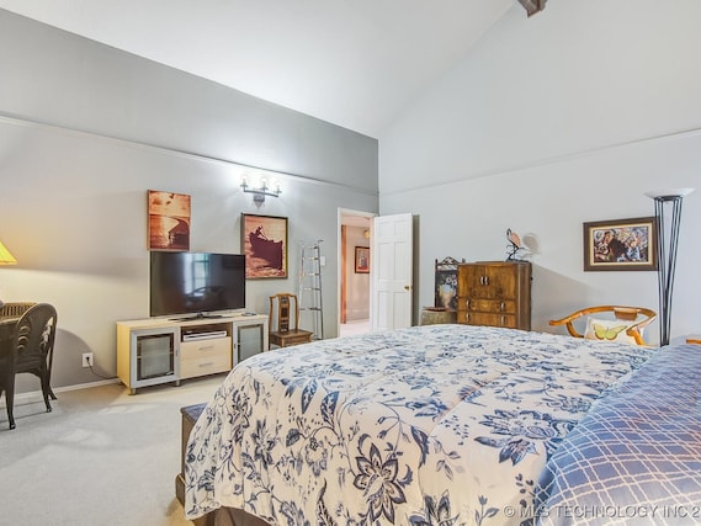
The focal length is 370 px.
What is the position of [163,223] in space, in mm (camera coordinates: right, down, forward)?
(-2013, -422, 3906)

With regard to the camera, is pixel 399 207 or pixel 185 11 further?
pixel 399 207

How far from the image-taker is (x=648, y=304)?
3.83 metres

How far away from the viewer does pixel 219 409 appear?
143 cm

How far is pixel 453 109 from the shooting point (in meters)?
5.23

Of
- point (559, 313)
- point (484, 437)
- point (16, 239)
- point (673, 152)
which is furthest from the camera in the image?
point (559, 313)

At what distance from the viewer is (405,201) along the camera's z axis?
589cm

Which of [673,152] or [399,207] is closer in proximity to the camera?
[673,152]

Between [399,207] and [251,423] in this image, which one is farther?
[399,207]

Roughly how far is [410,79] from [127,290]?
4487 millimetres

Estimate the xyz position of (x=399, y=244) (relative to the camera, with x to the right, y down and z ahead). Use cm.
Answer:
(73, -28, 571)

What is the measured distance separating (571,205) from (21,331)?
528cm

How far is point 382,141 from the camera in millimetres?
6187

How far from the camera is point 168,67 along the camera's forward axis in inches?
155

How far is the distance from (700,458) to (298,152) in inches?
199

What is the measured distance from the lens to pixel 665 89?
372 cm

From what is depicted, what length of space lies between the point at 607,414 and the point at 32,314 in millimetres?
3478

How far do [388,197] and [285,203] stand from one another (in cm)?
191

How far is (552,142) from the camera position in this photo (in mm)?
4411

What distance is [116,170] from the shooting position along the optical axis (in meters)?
3.63

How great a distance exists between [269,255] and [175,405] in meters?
2.21

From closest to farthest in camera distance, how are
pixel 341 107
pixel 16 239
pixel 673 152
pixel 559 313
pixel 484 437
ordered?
1. pixel 484 437
2. pixel 16 239
3. pixel 673 152
4. pixel 559 313
5. pixel 341 107

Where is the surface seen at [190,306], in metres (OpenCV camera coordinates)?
(-1.69, 0.45, 3.84)
